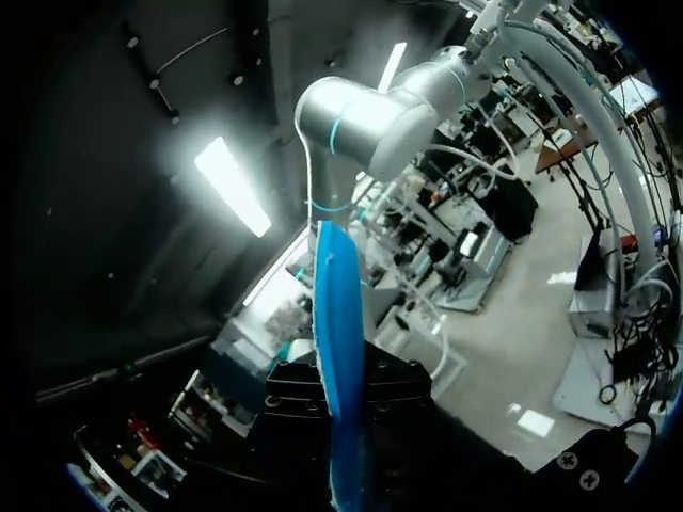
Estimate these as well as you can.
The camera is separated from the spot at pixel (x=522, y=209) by 149 centimetres.
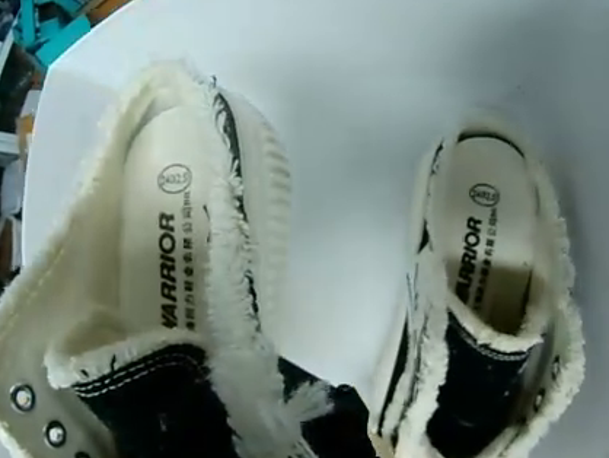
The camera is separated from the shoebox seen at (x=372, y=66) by 20 centimetres.
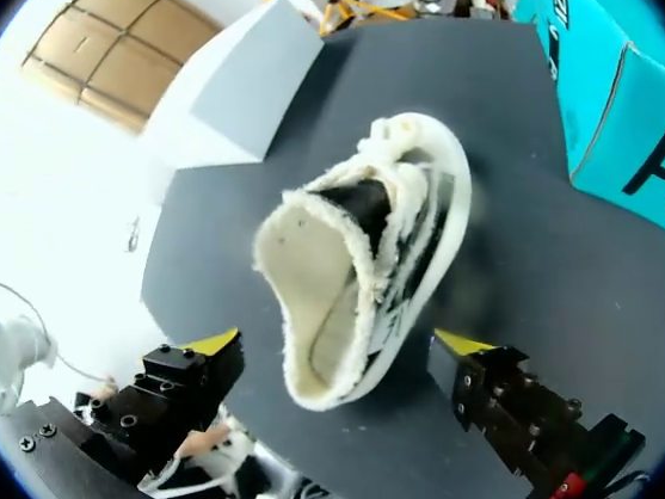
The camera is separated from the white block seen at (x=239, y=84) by 28 centimetres.
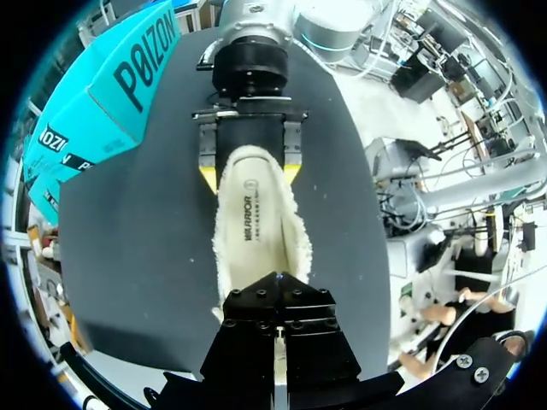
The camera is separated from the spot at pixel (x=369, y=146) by 88 centimetres.
